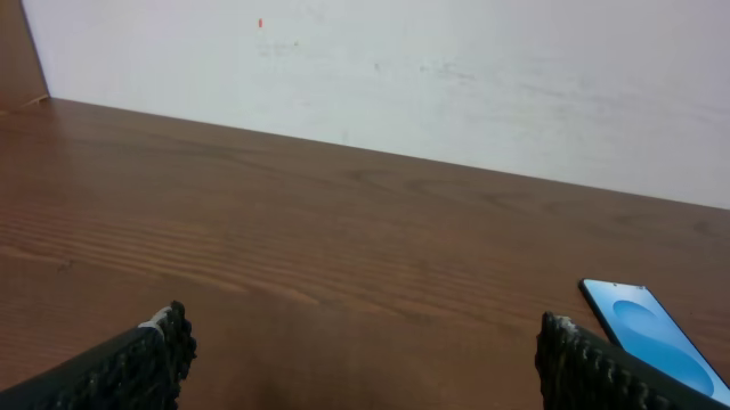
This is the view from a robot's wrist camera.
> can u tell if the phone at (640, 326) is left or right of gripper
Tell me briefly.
Right, I think.
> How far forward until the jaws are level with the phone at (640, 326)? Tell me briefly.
Still 7.3 inches.
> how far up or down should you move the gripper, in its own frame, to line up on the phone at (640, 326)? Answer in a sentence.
Go 7.0 inches down.
